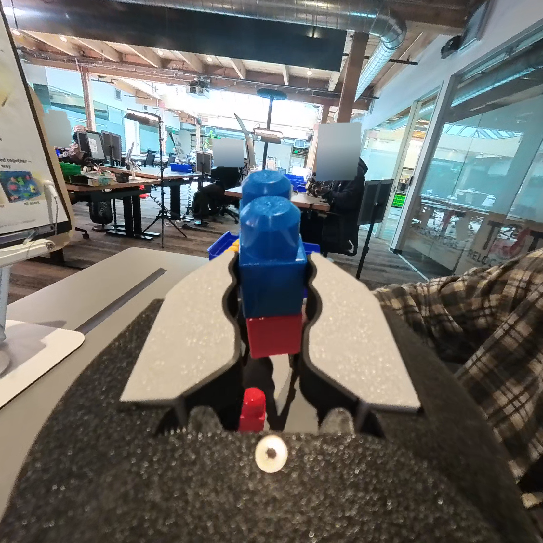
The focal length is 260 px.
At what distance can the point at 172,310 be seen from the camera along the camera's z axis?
0.288 ft

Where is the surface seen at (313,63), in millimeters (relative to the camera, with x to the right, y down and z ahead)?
(579, -2851, 3648)

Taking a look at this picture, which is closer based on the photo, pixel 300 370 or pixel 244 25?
pixel 300 370

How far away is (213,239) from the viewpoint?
3667 millimetres

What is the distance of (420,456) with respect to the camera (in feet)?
0.172

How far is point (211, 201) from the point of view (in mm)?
4701

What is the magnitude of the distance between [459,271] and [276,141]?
2555mm

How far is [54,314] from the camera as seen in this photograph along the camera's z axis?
478mm

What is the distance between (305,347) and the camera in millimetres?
76

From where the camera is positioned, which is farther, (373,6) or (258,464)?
(373,6)

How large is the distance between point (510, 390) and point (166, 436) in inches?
18.42

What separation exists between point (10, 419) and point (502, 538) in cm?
42.9

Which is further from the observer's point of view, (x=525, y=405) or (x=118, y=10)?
(x=118, y=10)

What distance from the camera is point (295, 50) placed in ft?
11.739

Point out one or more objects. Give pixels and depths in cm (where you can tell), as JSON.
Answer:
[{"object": "plaid sleeve", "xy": [502, 367], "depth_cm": 36.0}, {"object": "small red single-stud block", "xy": [251, 410], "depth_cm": 29.0}, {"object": "blue bin", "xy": [223, 246]}, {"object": "grey table", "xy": [124, 286], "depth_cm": 60.7}, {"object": "blue two-stud block", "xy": [271, 283], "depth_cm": 12.2}]

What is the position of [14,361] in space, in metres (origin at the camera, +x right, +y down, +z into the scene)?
(-0.354, 0.125, 0.362)

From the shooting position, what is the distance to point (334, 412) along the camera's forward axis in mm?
59

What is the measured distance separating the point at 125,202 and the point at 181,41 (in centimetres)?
255.0
